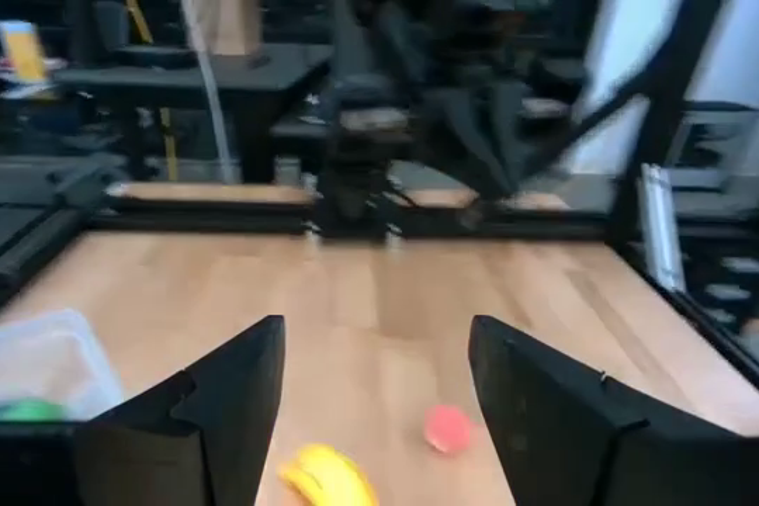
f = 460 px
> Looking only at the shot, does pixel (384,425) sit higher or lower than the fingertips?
lower
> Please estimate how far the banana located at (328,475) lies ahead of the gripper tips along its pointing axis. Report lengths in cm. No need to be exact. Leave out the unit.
12
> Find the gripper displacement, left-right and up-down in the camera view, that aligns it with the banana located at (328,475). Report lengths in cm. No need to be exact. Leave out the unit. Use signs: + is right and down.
(-2, 17)
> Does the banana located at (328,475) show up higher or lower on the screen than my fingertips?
lower
